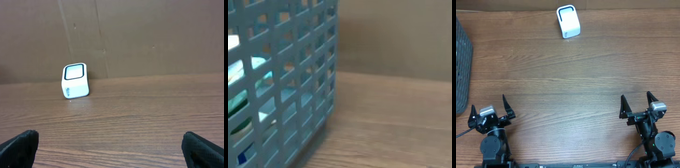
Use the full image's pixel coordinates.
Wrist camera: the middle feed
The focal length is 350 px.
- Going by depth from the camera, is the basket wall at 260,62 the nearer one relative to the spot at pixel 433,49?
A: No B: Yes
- B: Yes
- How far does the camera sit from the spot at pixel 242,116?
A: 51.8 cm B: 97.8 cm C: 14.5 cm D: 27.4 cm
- D: 27.4 cm
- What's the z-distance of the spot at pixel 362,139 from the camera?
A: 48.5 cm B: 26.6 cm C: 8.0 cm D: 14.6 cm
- A: 48.5 cm
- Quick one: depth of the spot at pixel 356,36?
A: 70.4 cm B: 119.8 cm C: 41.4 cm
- A: 70.4 cm
